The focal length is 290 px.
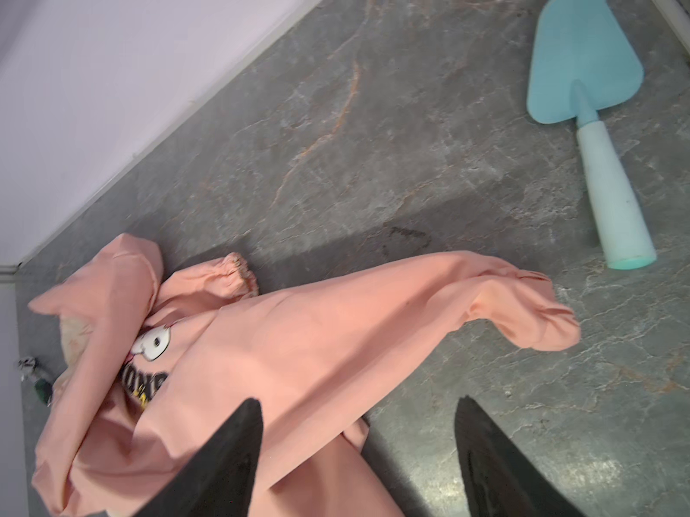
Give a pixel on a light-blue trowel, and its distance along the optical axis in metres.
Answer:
(589, 112), 0.209 metres

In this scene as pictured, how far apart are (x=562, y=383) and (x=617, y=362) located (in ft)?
0.128

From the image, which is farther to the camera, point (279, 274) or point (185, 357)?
point (279, 274)

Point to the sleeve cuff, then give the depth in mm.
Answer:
(534, 318), 167 mm

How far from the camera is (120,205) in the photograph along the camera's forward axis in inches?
20.16

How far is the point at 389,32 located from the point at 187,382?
0.388 m

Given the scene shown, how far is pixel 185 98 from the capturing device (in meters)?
0.450

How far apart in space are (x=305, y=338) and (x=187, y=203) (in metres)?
0.303

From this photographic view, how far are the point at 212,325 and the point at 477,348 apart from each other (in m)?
0.253

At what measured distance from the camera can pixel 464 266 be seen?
0.667 ft

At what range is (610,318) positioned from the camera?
208mm

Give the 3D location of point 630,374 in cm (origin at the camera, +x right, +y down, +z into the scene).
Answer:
(20.6, 7.8, 20.2)

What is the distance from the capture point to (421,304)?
0.215m

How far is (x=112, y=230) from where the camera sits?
519mm

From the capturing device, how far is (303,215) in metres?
0.337

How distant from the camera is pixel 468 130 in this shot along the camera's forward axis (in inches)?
10.16

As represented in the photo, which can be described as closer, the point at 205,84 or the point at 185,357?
the point at 185,357

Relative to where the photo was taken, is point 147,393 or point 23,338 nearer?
point 147,393

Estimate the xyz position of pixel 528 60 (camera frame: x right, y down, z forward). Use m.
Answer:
(0.158, -0.160, 0.238)
